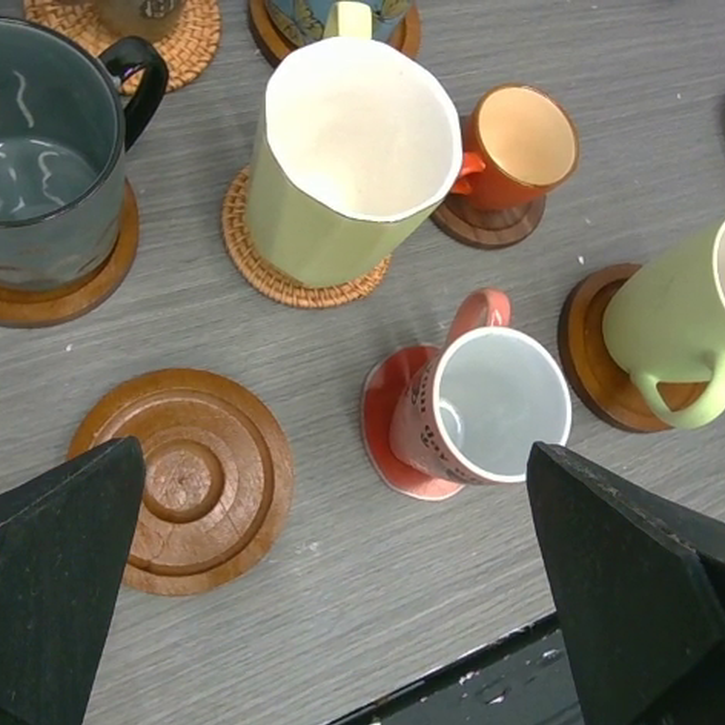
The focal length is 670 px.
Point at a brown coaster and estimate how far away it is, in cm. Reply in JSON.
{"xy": [203, 426], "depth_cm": 33.0}
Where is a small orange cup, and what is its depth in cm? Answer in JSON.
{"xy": [519, 131], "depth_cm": 36.2}
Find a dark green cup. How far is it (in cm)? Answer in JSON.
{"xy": [3, 129], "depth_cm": 29.8}
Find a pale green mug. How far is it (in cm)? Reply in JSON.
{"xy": [722, 314], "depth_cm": 31.4}
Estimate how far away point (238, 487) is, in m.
0.329
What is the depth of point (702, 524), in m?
0.092
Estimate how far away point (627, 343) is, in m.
0.387
